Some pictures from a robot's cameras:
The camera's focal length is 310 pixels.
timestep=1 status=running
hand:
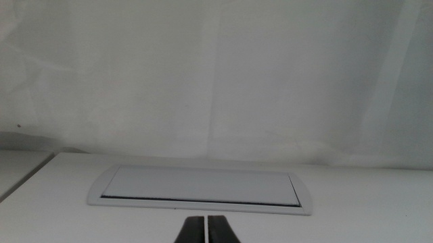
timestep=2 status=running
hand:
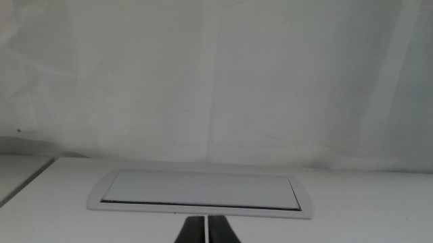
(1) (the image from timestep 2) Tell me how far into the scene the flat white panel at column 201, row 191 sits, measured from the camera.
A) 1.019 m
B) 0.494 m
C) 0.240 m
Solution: B)
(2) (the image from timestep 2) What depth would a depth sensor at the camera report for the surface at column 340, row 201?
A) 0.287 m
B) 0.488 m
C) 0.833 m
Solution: B)
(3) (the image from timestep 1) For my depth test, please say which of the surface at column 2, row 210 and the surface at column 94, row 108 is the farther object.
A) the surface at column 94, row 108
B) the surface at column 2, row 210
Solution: A)
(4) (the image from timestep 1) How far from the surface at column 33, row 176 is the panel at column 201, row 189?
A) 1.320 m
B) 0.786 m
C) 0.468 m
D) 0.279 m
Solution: D)
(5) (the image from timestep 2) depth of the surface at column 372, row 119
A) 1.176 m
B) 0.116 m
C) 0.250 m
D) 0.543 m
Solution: D)
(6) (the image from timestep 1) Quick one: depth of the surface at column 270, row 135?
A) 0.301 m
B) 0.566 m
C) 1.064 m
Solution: B)
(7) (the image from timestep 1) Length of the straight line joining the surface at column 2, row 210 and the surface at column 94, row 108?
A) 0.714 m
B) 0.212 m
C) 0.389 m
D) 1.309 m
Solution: B)
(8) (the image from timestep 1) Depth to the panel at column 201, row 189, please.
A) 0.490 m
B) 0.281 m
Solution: A)
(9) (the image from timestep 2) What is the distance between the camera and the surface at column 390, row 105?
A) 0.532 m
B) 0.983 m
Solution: A)
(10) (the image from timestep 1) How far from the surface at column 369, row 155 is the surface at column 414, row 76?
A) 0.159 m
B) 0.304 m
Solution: A)
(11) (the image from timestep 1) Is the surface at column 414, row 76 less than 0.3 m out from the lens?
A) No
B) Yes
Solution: A)
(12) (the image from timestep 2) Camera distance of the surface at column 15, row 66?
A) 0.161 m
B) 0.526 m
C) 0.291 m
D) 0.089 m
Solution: B)
